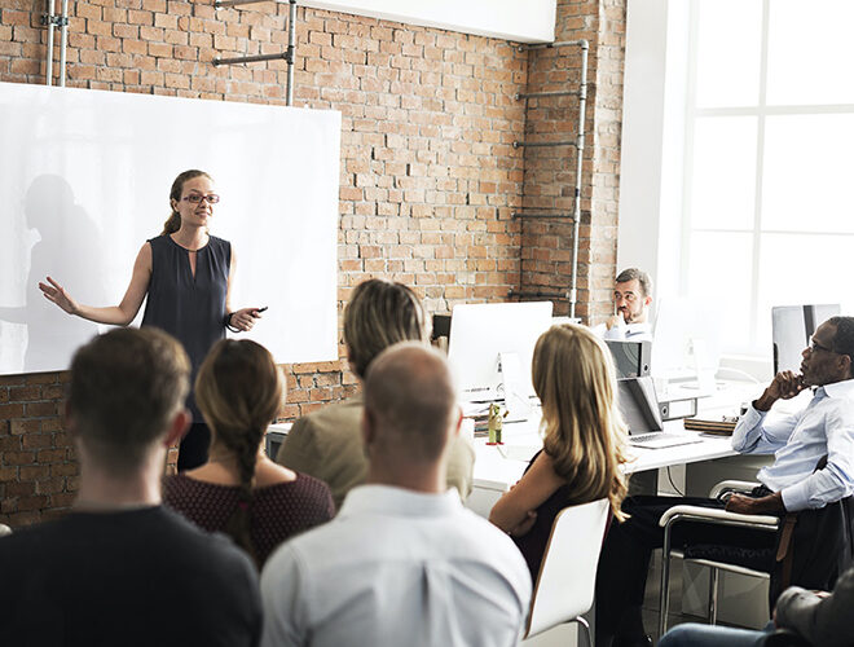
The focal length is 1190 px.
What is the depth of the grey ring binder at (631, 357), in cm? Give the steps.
Endpoints: (605, 342), (651, 343)
Actual size ≈ 20.7 cm
Size in the image = √((651 - 605)² + (343 - 342)²) = 46 px
Distance = focal length × actual size / size in the image = 1190 × 20.7 / 46 = 535.5 cm
